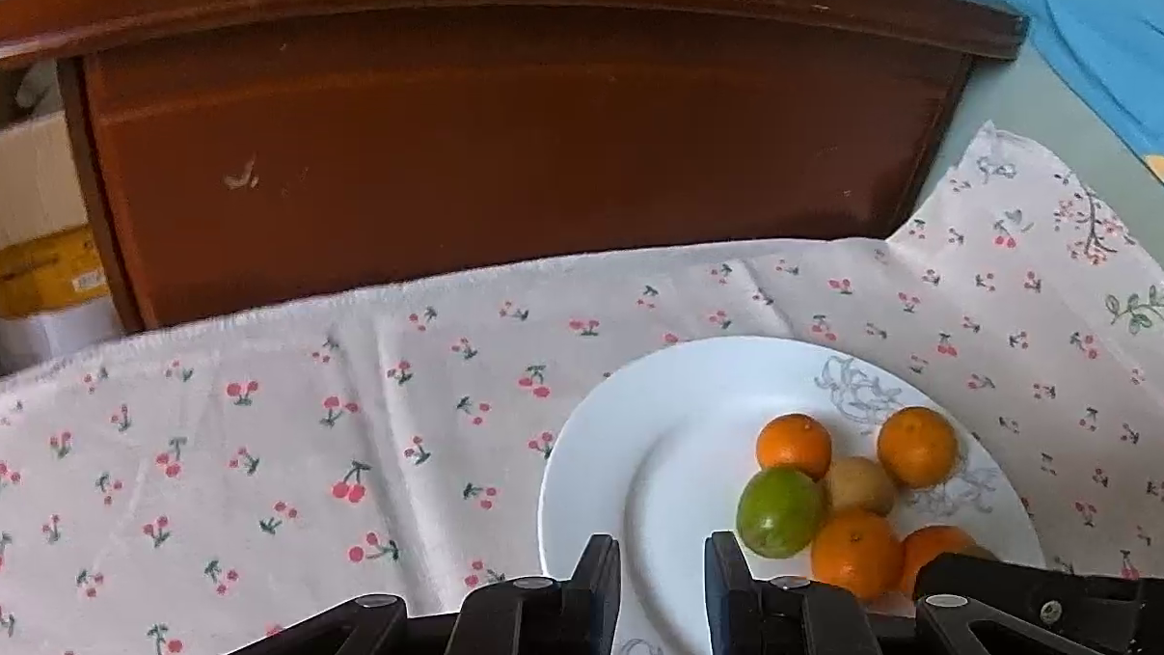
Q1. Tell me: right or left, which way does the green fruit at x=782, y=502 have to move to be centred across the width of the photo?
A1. left

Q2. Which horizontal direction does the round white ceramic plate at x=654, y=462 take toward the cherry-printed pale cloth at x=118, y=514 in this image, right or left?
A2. left

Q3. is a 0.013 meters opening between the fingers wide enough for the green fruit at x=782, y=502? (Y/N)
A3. N

